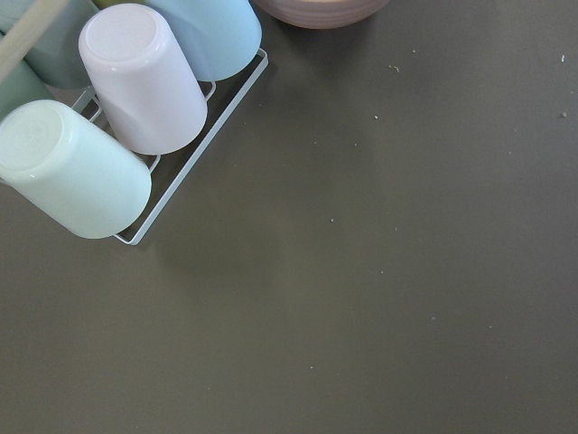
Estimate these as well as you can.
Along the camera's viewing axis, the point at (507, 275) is 381 mm out.
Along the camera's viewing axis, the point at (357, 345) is 375 mm out.
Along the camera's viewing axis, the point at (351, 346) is 375 mm out.
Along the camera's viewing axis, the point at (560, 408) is 360 mm out.
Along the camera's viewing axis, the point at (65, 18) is 289 mm out.
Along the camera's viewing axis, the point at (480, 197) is 393 mm out.
